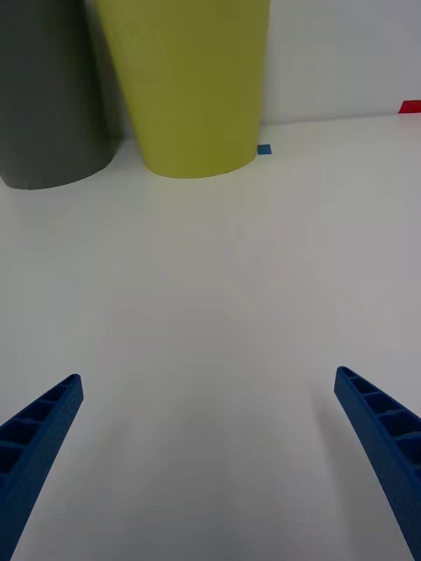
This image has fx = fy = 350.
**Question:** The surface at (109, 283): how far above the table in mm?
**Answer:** 0 millimetres

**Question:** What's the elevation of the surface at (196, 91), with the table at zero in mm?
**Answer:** 97 millimetres

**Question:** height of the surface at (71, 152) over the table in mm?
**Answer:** 38 millimetres

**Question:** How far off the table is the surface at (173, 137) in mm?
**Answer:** 51 millimetres

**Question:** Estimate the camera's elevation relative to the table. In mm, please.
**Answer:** 176 millimetres

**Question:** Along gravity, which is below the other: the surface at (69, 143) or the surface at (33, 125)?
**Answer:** the surface at (69, 143)

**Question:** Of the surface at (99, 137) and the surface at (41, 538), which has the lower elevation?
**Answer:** the surface at (41, 538)

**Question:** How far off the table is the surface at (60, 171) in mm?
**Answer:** 18 millimetres

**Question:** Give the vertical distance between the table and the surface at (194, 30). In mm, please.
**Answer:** 150 millimetres

